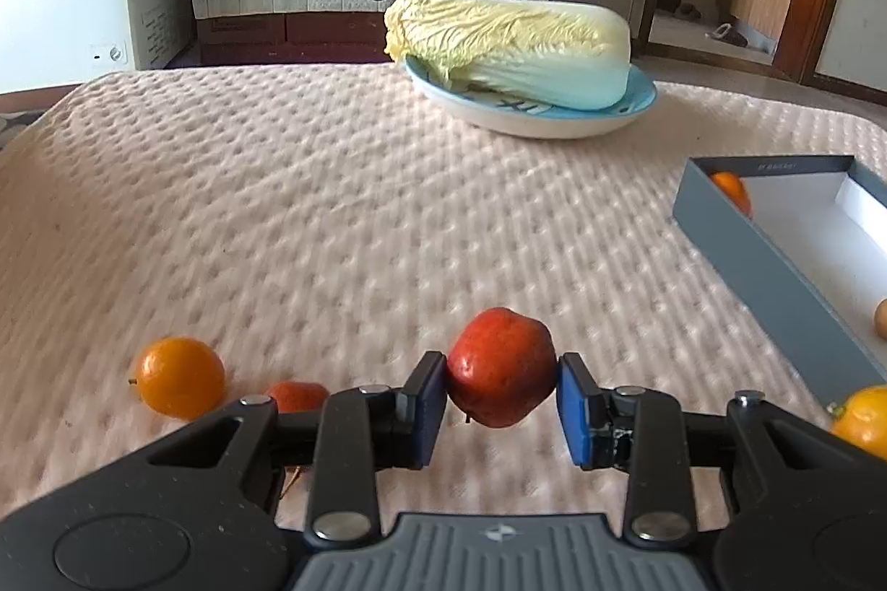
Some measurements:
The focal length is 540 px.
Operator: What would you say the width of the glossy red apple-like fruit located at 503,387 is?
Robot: ~3.2 centimetres
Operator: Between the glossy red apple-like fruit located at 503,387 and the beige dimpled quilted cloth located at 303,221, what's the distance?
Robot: ~18.2 centimetres
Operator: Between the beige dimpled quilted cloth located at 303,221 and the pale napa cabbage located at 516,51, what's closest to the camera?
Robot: the beige dimpled quilted cloth
